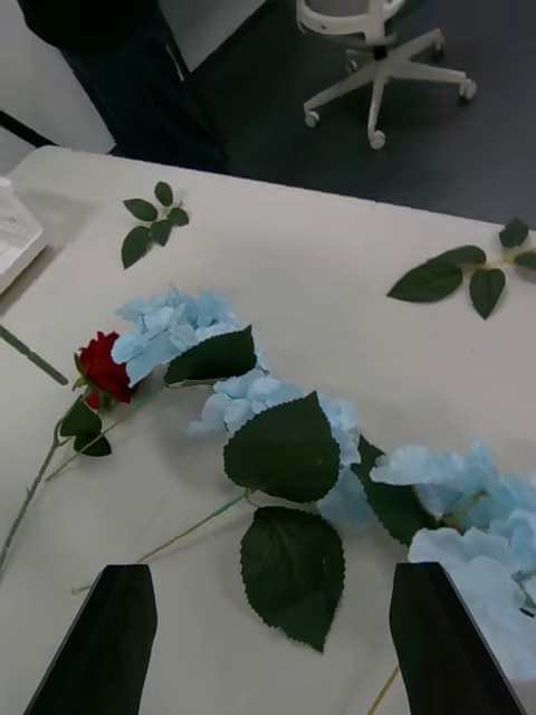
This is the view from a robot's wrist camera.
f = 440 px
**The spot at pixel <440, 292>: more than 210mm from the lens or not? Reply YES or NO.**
YES

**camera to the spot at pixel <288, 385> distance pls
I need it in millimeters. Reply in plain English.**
The spot at pixel <288, 385> lies at roughly 363mm from the camera.

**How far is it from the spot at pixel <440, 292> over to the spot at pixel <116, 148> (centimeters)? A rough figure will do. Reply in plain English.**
The Euclidean distance from the spot at pixel <440, 292> to the spot at pixel <116, 148> measures 254cm.

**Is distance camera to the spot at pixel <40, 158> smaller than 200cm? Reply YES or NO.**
YES

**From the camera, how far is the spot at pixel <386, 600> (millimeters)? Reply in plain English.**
The spot at pixel <386, 600> has a depth from the camera of 330mm.

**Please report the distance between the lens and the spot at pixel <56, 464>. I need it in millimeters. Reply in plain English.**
From the lens, the spot at pixel <56, 464> is about 507mm away.

